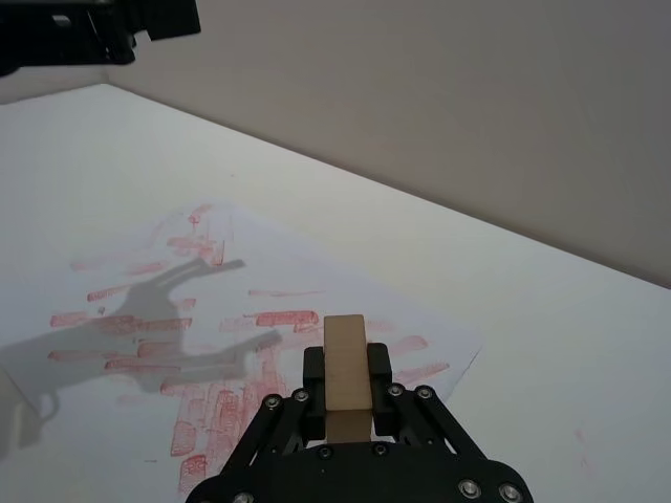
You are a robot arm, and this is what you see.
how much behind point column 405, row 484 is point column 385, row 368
5.5cm.
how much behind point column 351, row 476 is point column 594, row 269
23.2cm.
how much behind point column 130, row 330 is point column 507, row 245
8.6cm.
